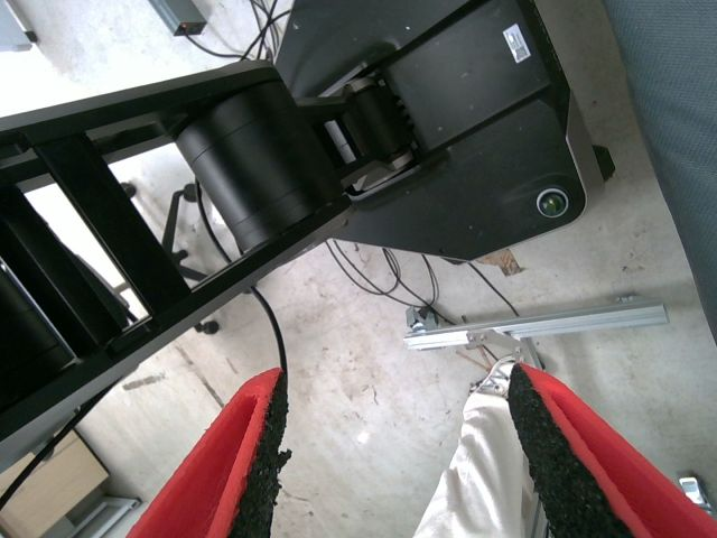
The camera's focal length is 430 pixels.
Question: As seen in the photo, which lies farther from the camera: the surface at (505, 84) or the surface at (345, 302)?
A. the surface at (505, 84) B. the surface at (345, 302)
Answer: B.

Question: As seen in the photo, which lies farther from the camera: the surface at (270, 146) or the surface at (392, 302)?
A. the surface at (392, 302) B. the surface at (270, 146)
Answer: A.

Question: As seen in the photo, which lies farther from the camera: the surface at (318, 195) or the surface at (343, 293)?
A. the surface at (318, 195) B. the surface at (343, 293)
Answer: B.

